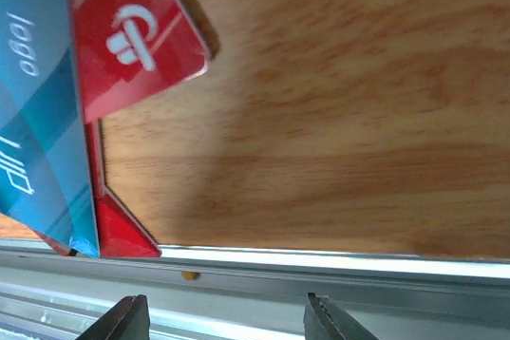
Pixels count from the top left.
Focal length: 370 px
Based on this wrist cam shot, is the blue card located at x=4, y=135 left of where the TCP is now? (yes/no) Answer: yes
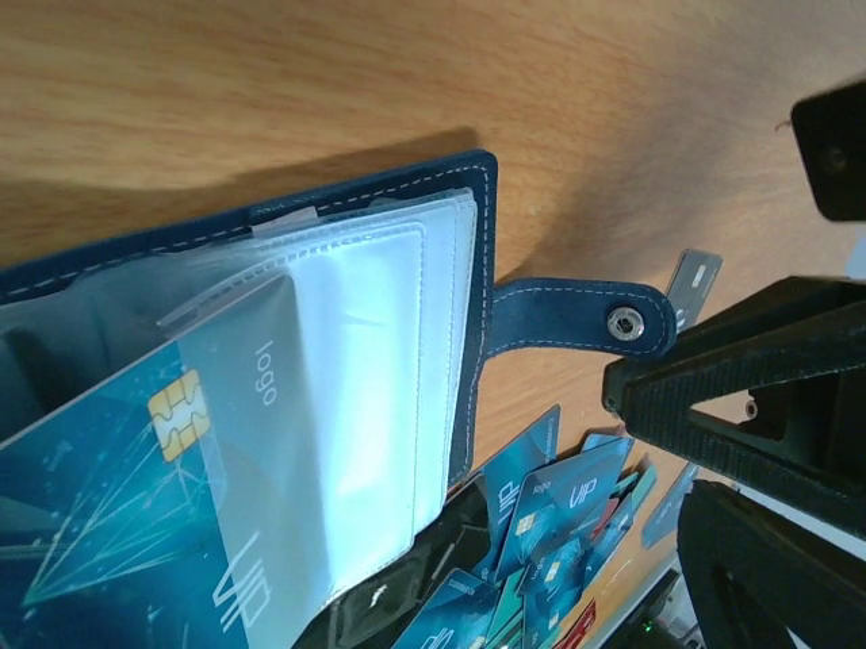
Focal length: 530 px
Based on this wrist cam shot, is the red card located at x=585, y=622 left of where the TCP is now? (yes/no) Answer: no
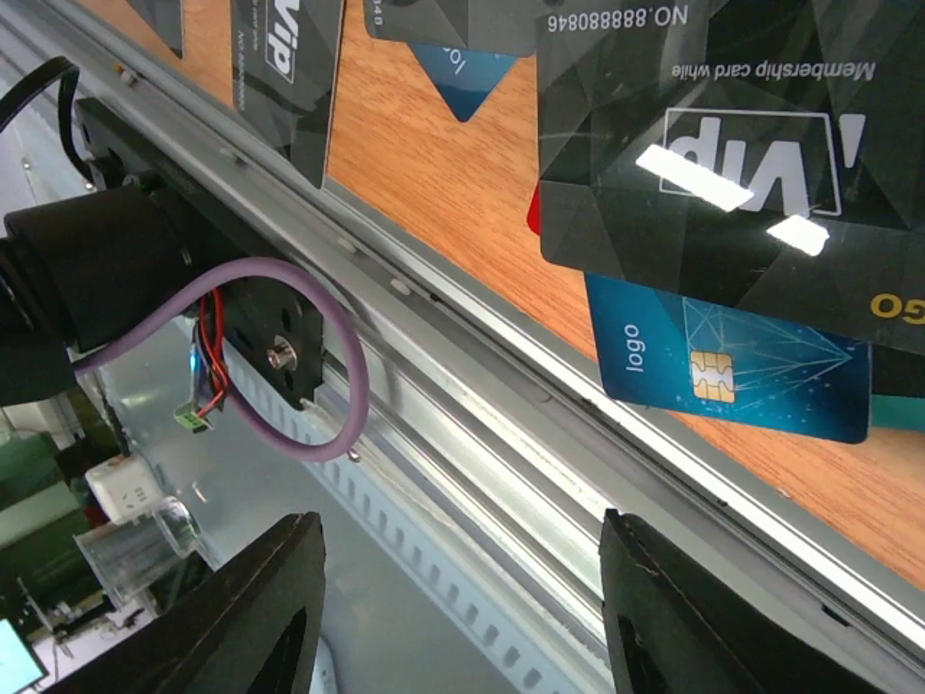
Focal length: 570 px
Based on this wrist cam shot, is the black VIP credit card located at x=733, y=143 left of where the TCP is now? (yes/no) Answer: no
